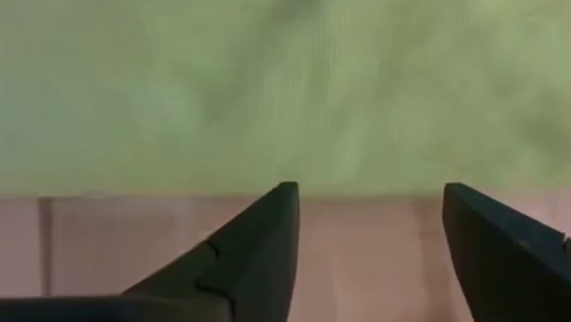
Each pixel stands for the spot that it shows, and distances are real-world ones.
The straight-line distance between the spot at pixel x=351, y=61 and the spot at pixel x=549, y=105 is 8.3 cm.
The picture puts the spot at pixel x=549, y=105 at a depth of 16.4 cm.
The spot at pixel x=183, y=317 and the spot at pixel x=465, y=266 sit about 6.8 cm from each other.
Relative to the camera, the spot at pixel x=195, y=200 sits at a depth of 15.0 cm.
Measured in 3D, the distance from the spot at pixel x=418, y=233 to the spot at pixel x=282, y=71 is 7.6 cm.
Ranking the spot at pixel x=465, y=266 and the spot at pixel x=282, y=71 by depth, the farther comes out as the spot at pixel x=282, y=71.
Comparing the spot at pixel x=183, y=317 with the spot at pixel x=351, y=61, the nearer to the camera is the spot at pixel x=183, y=317.
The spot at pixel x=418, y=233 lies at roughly 15.7 cm from the camera.
